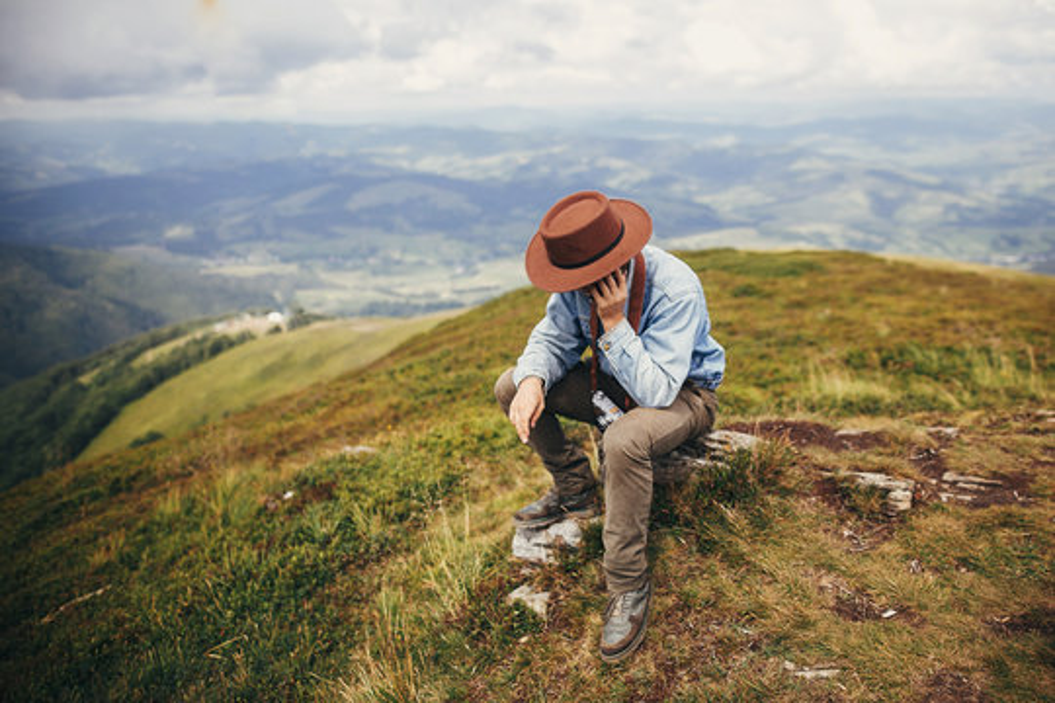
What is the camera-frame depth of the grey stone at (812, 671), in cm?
319.3
